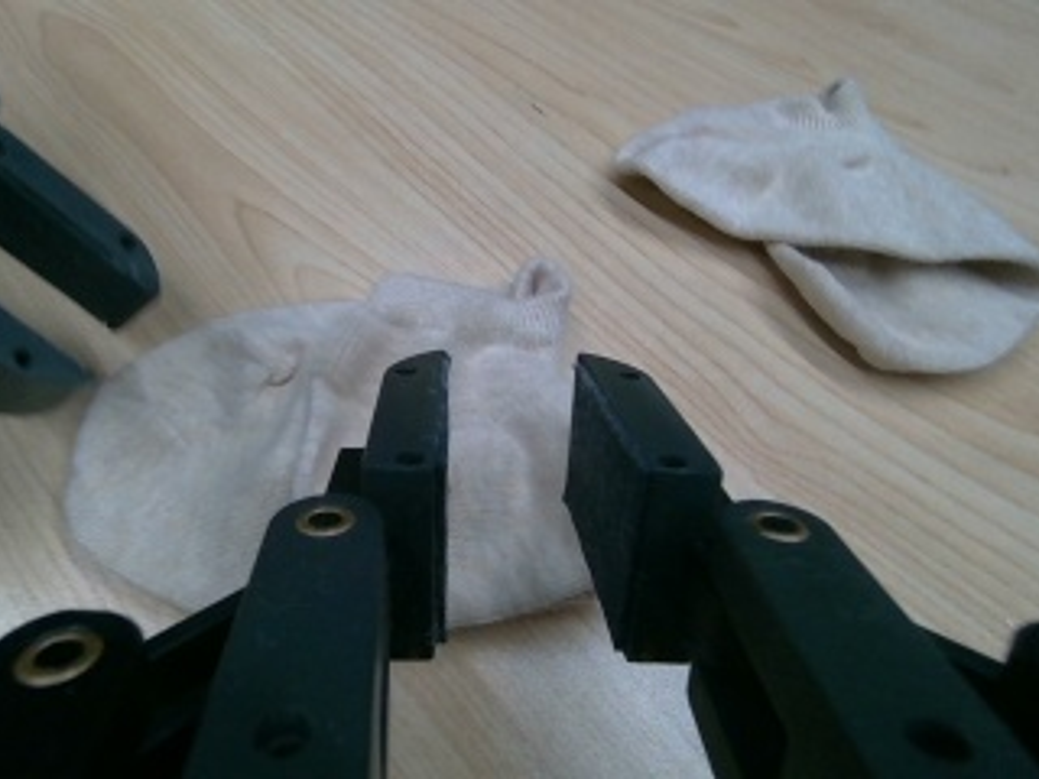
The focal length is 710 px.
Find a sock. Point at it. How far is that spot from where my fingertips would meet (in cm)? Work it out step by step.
Where the fingertips would meet: pixel (508, 443), depth ≈ 11.2 cm
Sock: pixel (930, 284), depth ≈ 18.7 cm
Forward = object depth - fingertip depth = 18.7 - 11.2 = 7.5 cm
Right of the fingertips ≈ 11.9 cm
Down from the fingertips ≈ -3.7 cm
Distance = √(forward² + right² + down²) = √(7.5² + 11.9² + (-3.7)²) = 14.5 cm
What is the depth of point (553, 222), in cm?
20.7
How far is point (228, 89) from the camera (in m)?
0.232
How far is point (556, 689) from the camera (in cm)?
13.1
